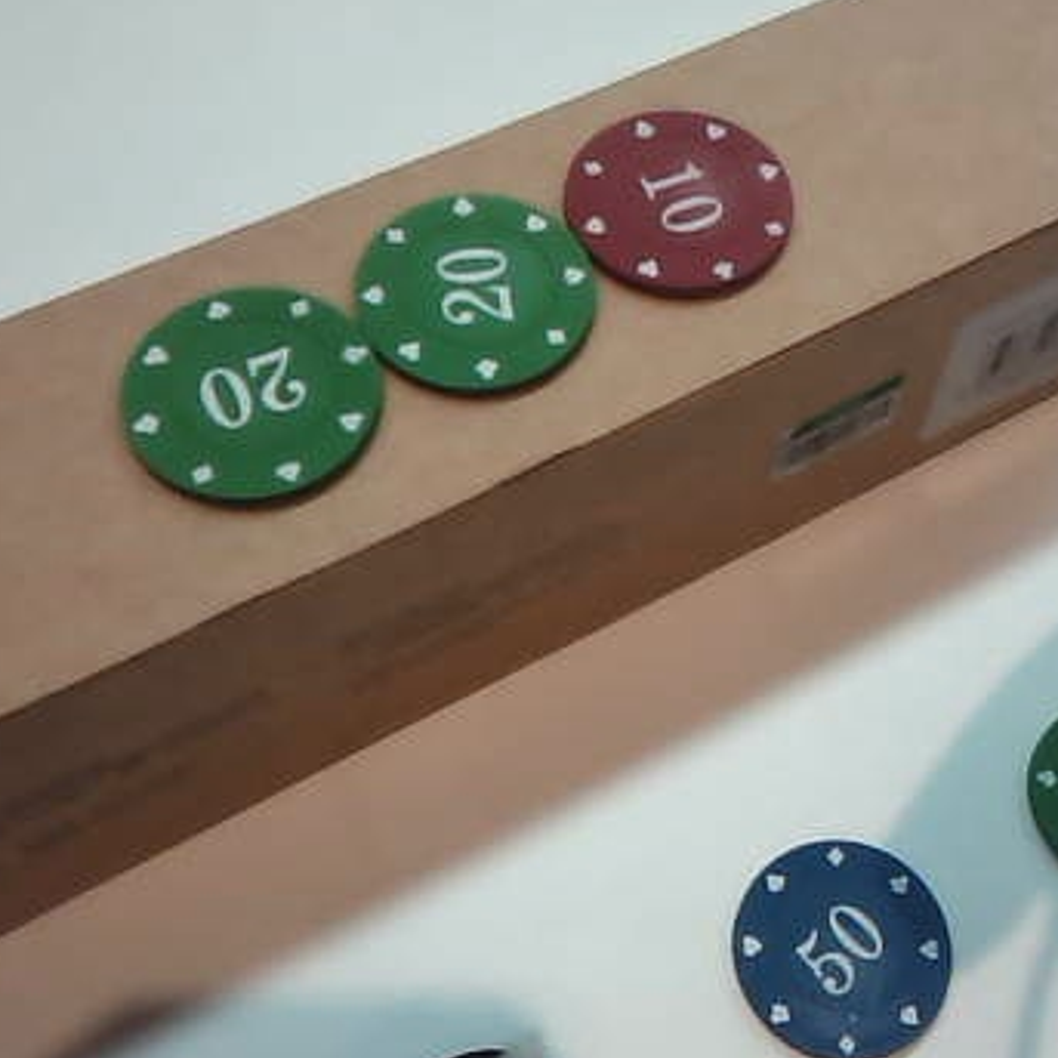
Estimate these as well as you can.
Input: To make space for a caption beside the green chip at (254, 387), away from the blue chip at (837, 936), should the image be padded on the right or left edge?
Output: left
Input: Assuming x increases rightward, does the green chip at (254, 387) have a smaller x-coordinate than the image's centre pixel?
Output: yes
